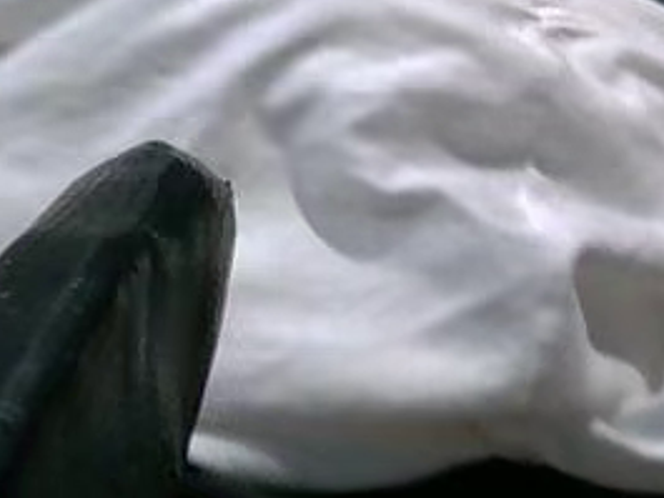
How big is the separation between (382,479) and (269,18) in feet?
0.366

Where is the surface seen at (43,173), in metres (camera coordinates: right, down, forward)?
(-0.063, -0.017, 0.234)

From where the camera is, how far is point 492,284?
0.733 ft

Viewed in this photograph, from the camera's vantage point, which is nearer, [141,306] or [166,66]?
[141,306]

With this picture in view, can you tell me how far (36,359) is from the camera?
66 millimetres

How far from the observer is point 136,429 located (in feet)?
0.256

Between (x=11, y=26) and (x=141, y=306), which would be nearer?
(x=141, y=306)

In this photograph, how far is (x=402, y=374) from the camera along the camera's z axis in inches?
8.51

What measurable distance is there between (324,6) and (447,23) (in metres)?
0.031

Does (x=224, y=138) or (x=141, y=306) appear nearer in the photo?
(x=141, y=306)

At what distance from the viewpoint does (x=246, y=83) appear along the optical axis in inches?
9.41

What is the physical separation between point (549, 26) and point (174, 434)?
21.7cm

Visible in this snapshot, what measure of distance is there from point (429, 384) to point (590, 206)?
64 mm

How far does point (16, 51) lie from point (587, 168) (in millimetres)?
143

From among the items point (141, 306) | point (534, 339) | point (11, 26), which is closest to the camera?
point (141, 306)

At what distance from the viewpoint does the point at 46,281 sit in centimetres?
7.2

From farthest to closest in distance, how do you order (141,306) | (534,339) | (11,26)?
(11,26) → (534,339) → (141,306)

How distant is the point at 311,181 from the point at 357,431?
56 millimetres

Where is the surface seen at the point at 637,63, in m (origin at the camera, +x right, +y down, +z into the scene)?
(0.088, -0.053, 0.282)

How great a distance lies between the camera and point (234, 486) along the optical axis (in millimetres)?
210

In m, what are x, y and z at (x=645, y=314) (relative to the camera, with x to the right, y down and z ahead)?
(0.076, 0.016, 0.242)

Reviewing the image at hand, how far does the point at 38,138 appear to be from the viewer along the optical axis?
0.239m

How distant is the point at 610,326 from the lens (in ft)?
0.777
